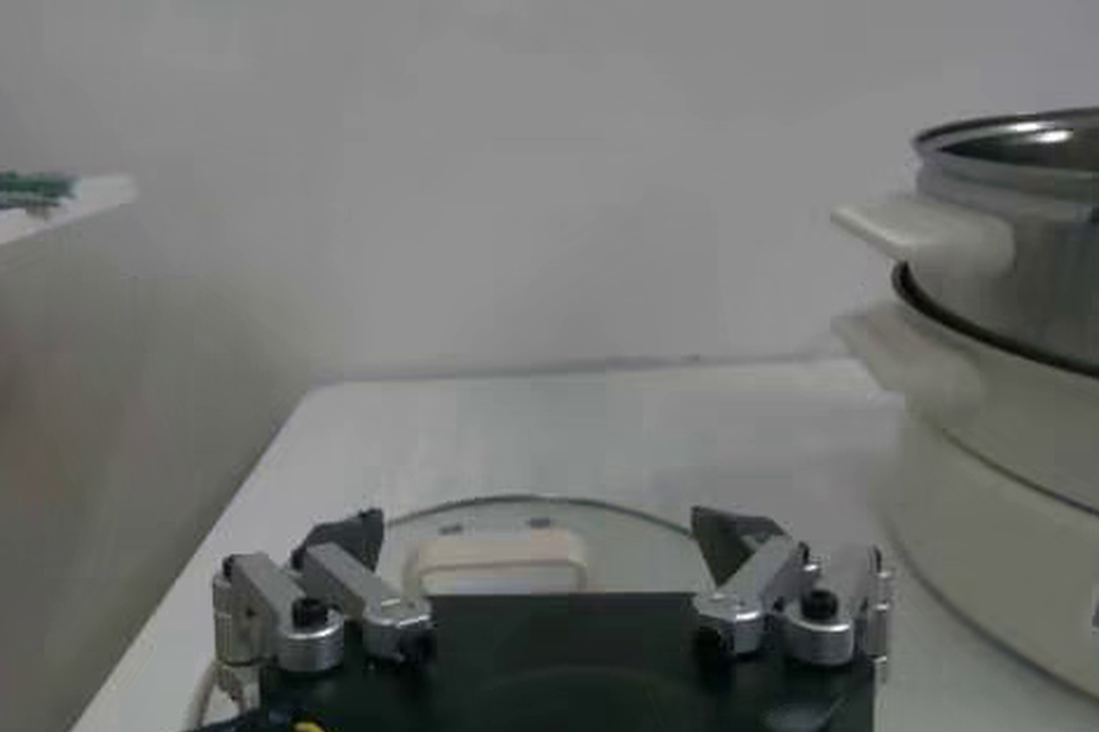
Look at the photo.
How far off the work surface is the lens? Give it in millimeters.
271 mm
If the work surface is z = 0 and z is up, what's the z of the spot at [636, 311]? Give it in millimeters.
50 mm
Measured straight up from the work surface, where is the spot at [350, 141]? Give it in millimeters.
214 mm
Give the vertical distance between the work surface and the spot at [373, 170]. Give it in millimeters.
188 mm
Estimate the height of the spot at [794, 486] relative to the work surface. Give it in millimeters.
0 mm
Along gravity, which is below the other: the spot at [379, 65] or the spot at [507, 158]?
the spot at [507, 158]
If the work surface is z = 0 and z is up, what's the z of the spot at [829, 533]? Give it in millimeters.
0 mm
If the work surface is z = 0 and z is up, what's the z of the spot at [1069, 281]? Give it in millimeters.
177 mm
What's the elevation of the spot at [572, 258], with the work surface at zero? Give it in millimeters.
101 mm
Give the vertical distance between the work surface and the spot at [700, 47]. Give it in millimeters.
265 mm
